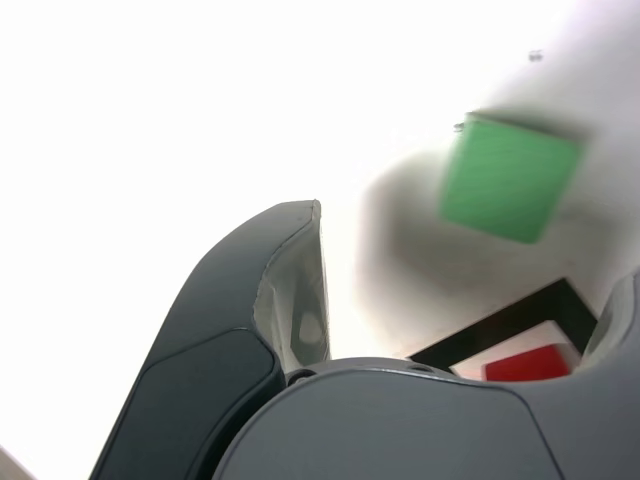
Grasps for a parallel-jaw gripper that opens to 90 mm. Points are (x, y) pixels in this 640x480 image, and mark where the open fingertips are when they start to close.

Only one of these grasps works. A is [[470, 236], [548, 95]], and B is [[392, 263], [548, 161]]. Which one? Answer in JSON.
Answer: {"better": "A", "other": "finger_hits_object"}

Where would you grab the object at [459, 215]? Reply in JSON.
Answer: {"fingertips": [[424, 149], [569, 189]]}

